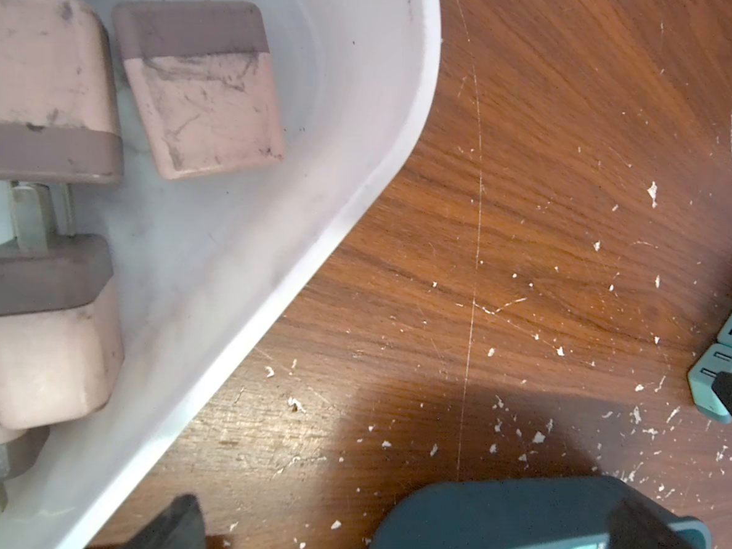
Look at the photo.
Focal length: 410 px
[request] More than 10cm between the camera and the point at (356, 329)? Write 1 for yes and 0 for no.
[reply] 1
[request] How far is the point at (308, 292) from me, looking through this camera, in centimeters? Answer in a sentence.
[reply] The point at (308, 292) lies at roughly 18.7cm from the camera.
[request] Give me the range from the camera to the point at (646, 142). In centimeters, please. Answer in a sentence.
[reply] From the viewpoint of this photo, the point at (646, 142) is 23.9cm away.
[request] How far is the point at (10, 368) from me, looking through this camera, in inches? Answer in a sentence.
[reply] The point at (10, 368) lies at roughly 4.7in from the camera.
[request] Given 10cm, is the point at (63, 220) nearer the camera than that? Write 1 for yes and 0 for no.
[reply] 0
